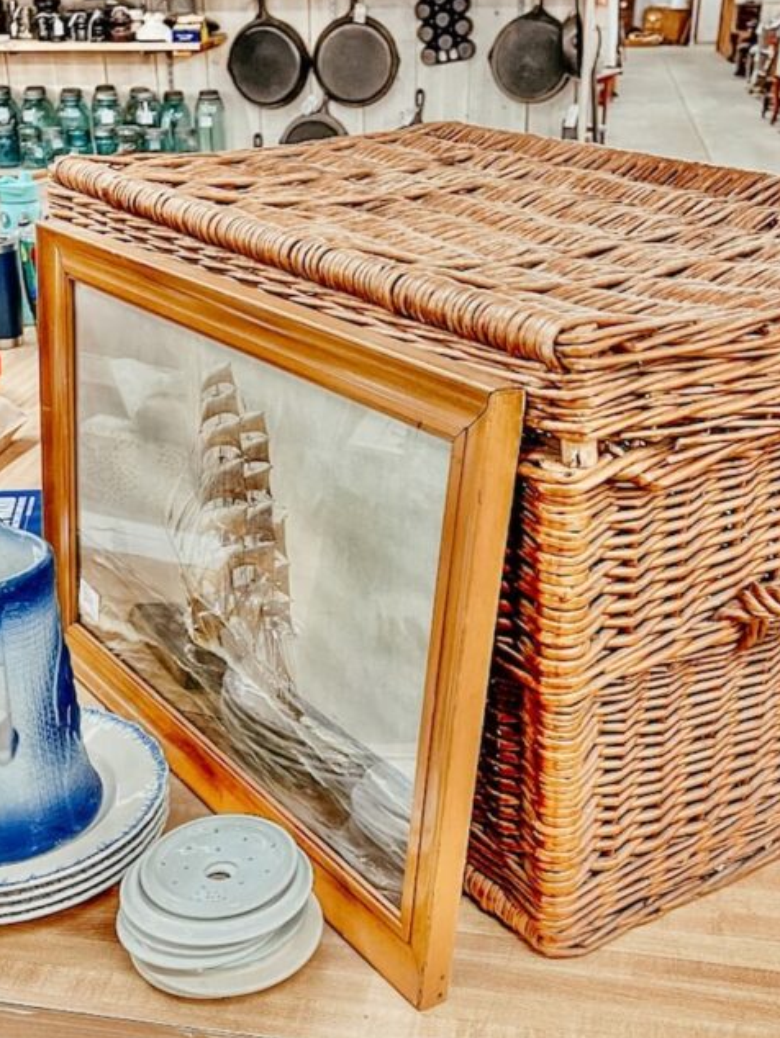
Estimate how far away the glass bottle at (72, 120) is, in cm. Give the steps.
Endpoints: (71, 88), (75, 153)
Physical size: about 25.9 cm
Size in pixels = sqrt((75 - 71)^2 + (153 - 88)^2) = 65 px
Focal length: about 1320 px
Depth = focal length * physical size / size in pixels = 1320 * 25.9 / 65 = 526.0 cm
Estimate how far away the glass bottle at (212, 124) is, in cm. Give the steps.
Endpoints: (208, 89), (211, 152)
Physical size: about 24.6 cm
Size in pixels = sqrt((211 - 208)^2 + (152 - 89)^2) = 63 px
Depth = focal length * physical size / size in pixels = 1320 * 24.6 / 63 = 515.4 cm
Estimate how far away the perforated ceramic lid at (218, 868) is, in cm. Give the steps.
Endpoints: (143, 899), (292, 839)
Physical size: about 9.7 cm
Size in pixels = sqrt((292 - 143)^2 + (899 - 839)^2) = 161 px
Depth = focal length * physical size / size in pixels = 1320 * 9.7 / 161 = 79.5 cm
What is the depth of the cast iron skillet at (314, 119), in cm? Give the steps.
Endpoints: (280, 144), (331, 109)
Physical size: about 23.7 cm
Size in pixels = sqrt((331 - 280)^2 + (144 - 109)^2) = 62 px
Depth = focal length * physical size / size in pixels = 1320 * 23.7 / 62 = 504.6 cm
